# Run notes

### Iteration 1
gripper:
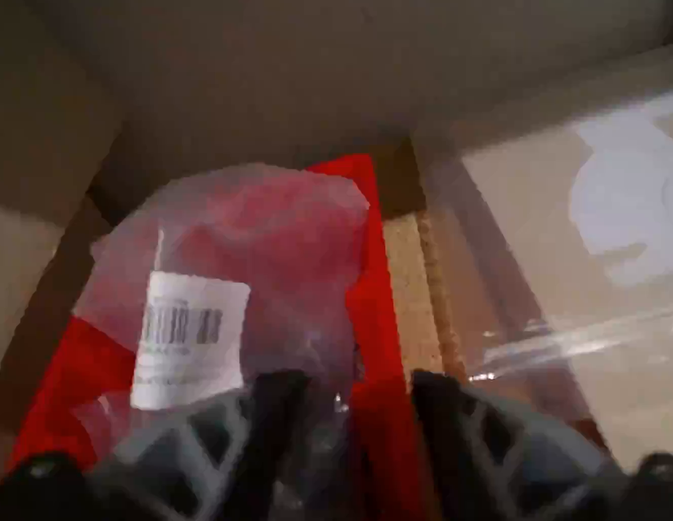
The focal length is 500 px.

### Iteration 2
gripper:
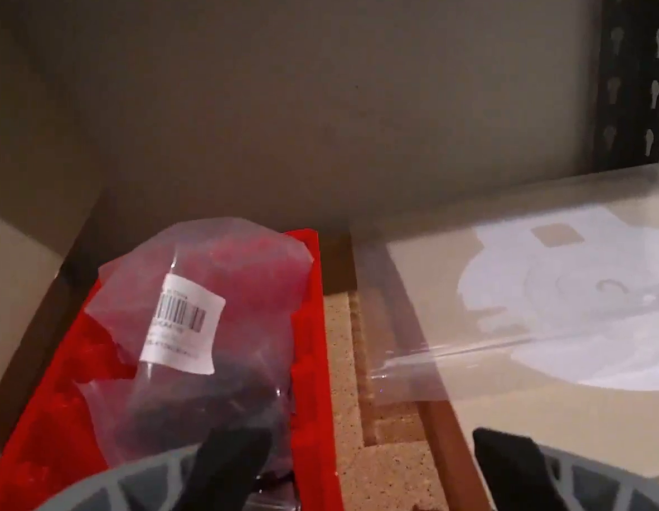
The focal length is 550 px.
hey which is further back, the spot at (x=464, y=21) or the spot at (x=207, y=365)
The spot at (x=464, y=21).
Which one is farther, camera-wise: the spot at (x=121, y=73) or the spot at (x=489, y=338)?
The spot at (x=121, y=73).
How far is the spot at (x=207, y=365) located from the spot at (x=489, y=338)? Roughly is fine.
11 cm.
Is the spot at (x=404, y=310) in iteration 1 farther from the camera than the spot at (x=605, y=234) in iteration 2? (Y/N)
N.
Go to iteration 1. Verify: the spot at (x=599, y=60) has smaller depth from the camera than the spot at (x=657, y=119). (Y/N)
N.
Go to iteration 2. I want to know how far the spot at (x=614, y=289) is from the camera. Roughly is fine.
23 cm.
